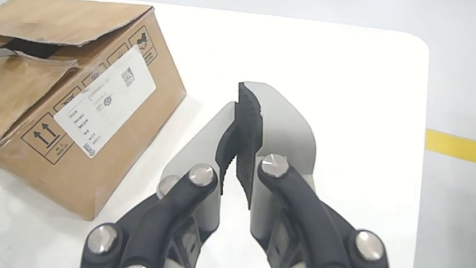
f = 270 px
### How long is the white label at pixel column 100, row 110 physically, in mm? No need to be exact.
The object referred to as the white label at pixel column 100, row 110 is roughly 125 millimetres long.

